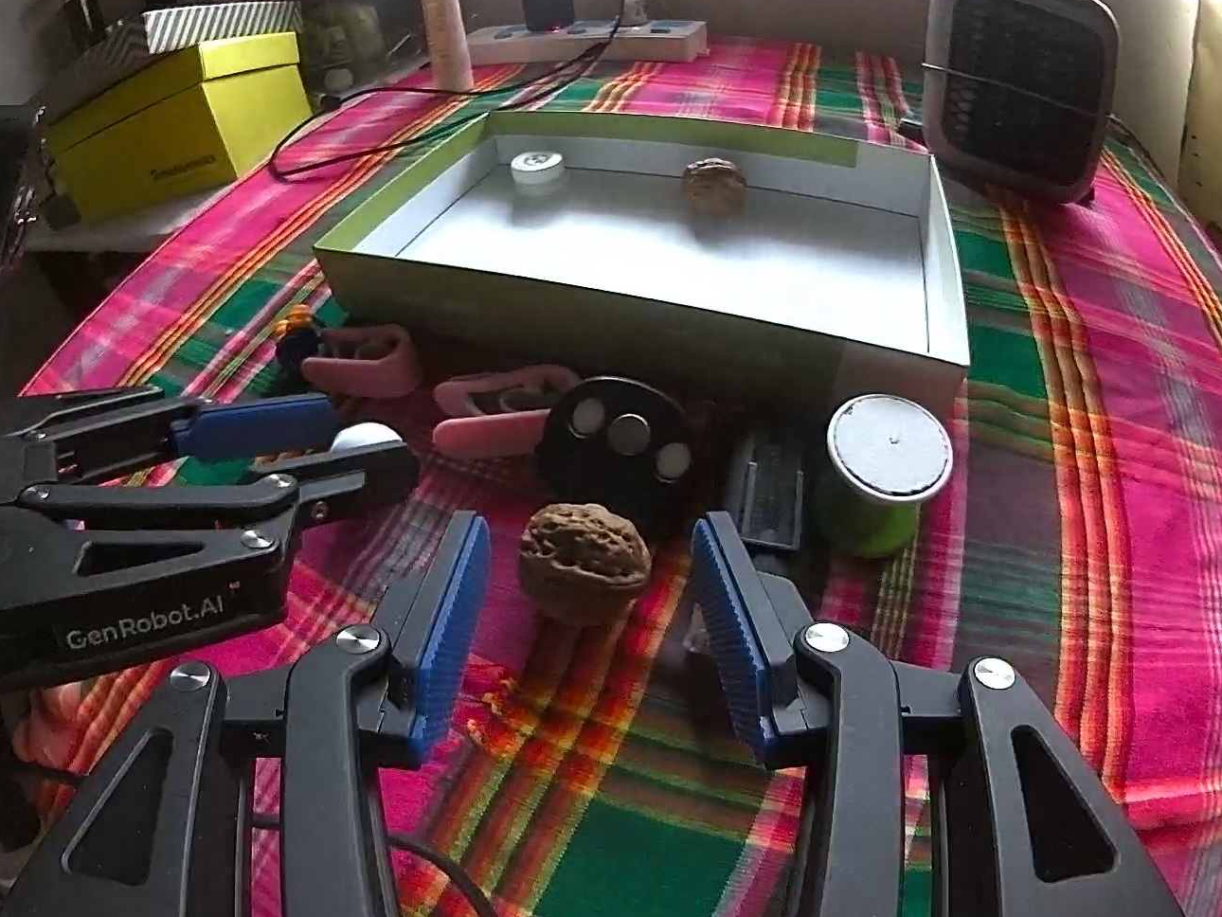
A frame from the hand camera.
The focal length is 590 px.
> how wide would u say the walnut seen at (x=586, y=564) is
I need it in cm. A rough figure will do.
3 cm or so.
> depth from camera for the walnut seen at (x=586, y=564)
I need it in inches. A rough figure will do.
Looks like 5 in.
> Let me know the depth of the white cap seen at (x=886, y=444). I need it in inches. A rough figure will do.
Around 5 in.
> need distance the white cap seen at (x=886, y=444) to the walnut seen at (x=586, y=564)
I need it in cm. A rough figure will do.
Just about 8 cm.
